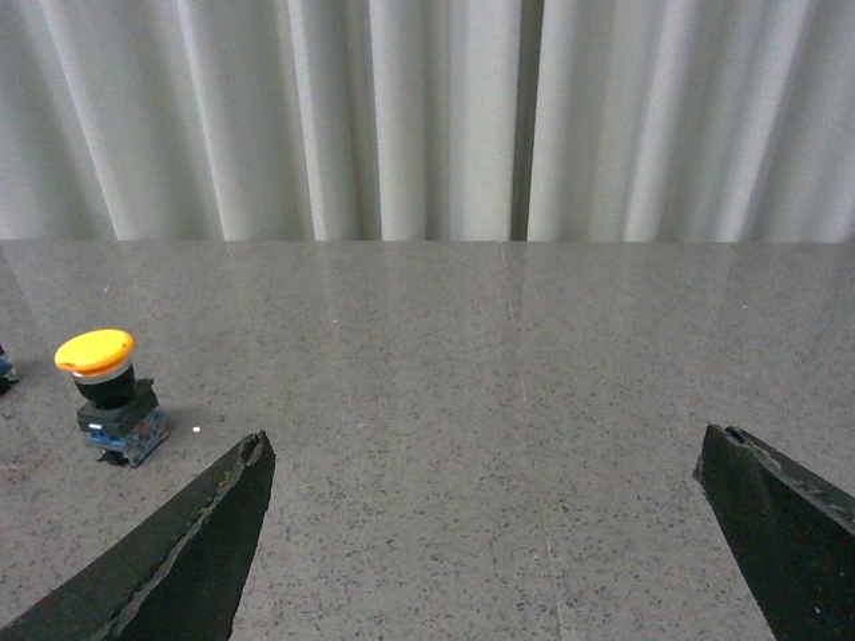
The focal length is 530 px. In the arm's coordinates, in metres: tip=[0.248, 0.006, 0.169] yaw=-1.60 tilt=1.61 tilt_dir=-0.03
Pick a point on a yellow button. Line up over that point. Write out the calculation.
Yellow button: at (96, 353)
Going straight down, the gripper lands: below the picture
Offset right in the picture: about -0.188 m
Offset up in the picture: about 0.165 m
Picture right, in the arm's axes = (cos(yaw), sin(yaw)) = (cos(-1.60), sin(-1.60)) = (-0.029, -1.000)
Picture up, in the arm's axes = (-sin(yaw), cos(yaw)) = (1.000, -0.029)
Move = offset right * picture right + offset up * picture up = -0.188 * (-0.029, -1.000) + 0.165 * (1.000, -0.029) = (0.170, 0.183) m
New position = tip + move = (0.248, 0.006) + (0.170, 0.183) = (0.418, 0.189) m
Distance to move = sqrt(0.170^2 + 0.183^2) = 0.250 m
Already lined up (within 0.02 m)? 0.250 >= 0.02, so no
